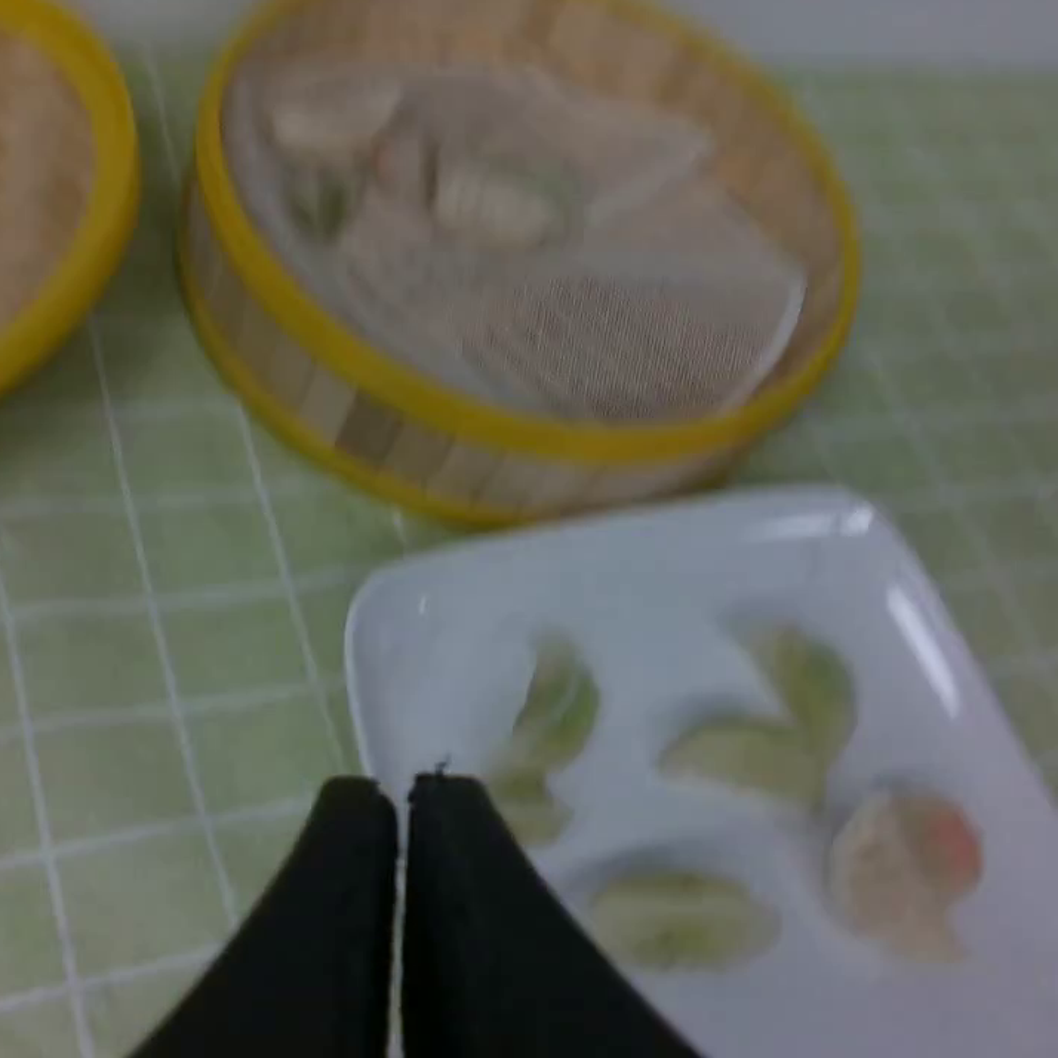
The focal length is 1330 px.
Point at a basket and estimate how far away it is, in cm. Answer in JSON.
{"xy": [479, 463], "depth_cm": 45.0}
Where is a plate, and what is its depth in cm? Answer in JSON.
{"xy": [649, 586], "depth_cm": 48.7}
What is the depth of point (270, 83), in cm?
51.9
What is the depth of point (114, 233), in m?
0.418
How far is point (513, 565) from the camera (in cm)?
46.5
